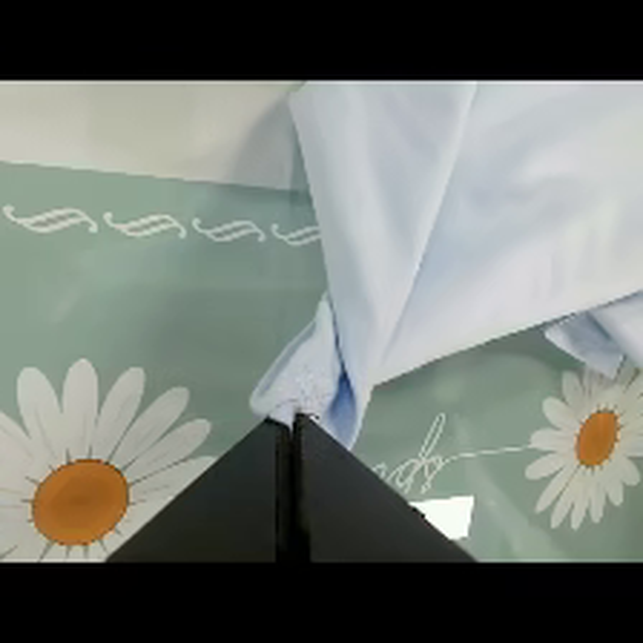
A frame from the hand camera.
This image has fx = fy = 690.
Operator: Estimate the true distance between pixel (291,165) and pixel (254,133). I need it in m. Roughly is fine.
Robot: 0.02 m.
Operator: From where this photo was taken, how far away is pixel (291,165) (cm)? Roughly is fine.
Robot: 29 cm.
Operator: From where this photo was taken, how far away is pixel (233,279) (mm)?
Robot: 290 mm.
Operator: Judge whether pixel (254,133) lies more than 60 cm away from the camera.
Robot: No.
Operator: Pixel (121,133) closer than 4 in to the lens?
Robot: No.
